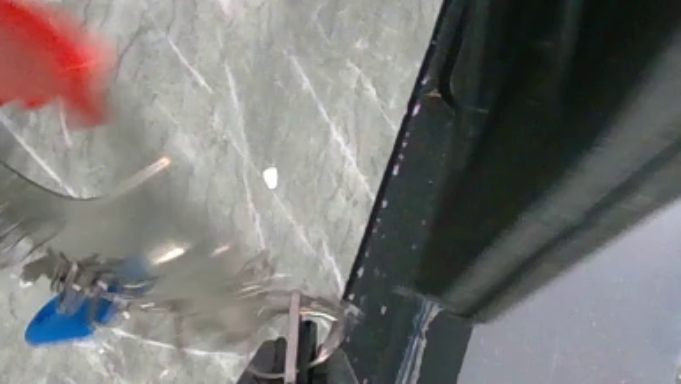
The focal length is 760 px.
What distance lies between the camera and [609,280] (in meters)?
0.63

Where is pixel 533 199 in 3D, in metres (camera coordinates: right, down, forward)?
(0.030, 0.001, 0.120)

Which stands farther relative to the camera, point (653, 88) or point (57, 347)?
point (57, 347)

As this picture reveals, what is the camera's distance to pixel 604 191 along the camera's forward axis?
11.9cm

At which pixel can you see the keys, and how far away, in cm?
(124, 256), 30.3 cm

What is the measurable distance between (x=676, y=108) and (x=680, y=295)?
71.9 centimetres

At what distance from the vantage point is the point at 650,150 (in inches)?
4.49

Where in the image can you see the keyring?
(332,314)

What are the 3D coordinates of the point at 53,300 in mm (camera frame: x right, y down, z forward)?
(-109, 41, 286)

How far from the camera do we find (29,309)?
27.9 cm

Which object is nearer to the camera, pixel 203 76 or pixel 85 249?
pixel 85 249

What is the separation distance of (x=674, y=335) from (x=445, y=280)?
2.322 feet

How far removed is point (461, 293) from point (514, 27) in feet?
0.16

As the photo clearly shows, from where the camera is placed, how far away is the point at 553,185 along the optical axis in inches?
4.65

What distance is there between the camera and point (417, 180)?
0.44 meters

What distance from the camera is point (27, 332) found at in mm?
278

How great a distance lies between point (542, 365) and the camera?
553 millimetres

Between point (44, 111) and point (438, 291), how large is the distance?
0.659 feet

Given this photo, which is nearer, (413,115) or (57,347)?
(57,347)
